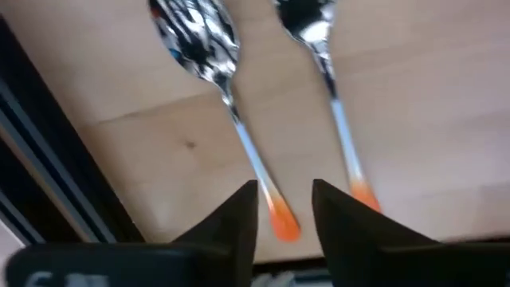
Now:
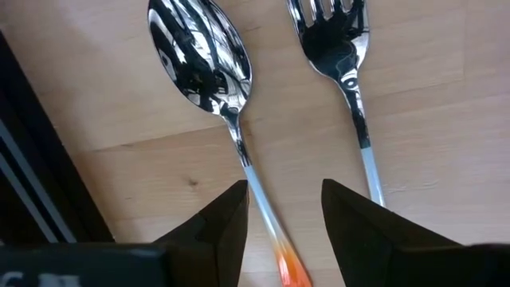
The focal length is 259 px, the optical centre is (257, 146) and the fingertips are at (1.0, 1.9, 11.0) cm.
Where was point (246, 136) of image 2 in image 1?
[236, 98]
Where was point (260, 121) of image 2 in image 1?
[247, 84]
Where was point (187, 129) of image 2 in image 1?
[183, 96]
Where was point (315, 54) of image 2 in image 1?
[290, 23]
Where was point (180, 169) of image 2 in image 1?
[178, 133]
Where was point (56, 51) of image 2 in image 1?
[55, 29]
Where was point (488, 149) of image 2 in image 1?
[434, 99]
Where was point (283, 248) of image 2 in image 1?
[272, 196]
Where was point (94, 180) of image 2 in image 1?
[100, 150]
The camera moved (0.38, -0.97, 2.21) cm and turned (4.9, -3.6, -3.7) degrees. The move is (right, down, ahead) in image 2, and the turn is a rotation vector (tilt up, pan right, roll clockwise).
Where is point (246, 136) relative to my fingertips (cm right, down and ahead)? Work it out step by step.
In image 1: (236, 98)
Lens distortion: small
With the camera's turn undone = (236, 98) rotated by (-4.9, 3.6, 3.7) degrees = (255, 120)
Shift in y = 120 - 136 = -16 px
Pixels from centre = 120 - 146 = -26 px
Depth = (focal length * move down - pixels from centre * move ahead) / shift = (259 * (-0.97) - (-26) * 2.21) / (-16) = (-251.23 - (-57.46)) / (-16) = -193.77 / (-16) = 12.1 cm
Right of the camera = (x - centre x) * depth / focal length = (246 - 257) * 12.1 / 259 = -0.5 cm
Down from the camera = (y - centre y) * depth / focal length = (136 - 146) * 12.1 / 259 = -0.5 cm
Offset = (right, down, depth) - fingertips = (-0.5, -0.5, 12.1) - (1.0, 1.9, 11.0) = (-1.5, -2.4, 1.1) cm
Would the fingertips close on that exact spot? no
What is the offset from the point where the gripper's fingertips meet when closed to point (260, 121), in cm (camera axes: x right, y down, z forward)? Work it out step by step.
In image 1: (247, 84)
Lens distortion: small
With the camera's turn undone = (247, 84) rotated by (-4.9, 3.6, 3.7) degrees = (267, 107)
Shift in y = 107 - 121 = -14 px
Pixels from centre = 107 - 146 = -39 px
Depth = (focal length * move down - pixels from centre * move ahead) / shift = (259 * (-0.97) - (-39) * 2.21) / (-14) = (-251.23 - (-86.19)) / (-14) = -165.04 / (-14) = 11.8 cm
Right of the camera = (x - centre x) * depth / focal length = (260 - 257) * 11.8 / 259 = 0.1 cm
Down from the camera = (y - centre y) * depth / focal length = (121 - 146) * 11.8 / 259 = -1.1 cm
Offset = (right, down, depth) - fingertips = (0.1, -1.1, 11.8) - (1.0, 1.9, 11.0) = (-0.9, -3.0, 0.8) cm
Would the fingertips close on that exact spot? no
